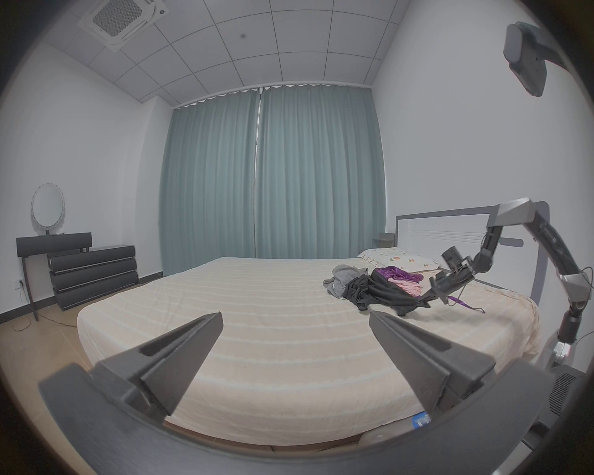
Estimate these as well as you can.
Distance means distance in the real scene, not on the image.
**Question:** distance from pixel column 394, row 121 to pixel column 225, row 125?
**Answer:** 2.2m

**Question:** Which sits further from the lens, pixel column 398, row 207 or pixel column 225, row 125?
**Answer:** pixel column 225, row 125

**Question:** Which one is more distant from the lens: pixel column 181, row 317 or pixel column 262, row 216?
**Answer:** pixel column 262, row 216

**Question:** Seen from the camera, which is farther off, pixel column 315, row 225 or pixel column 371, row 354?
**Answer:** pixel column 315, row 225

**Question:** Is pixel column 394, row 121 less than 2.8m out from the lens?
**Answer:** yes

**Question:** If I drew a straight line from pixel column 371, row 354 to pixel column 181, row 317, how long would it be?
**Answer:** 0.6m

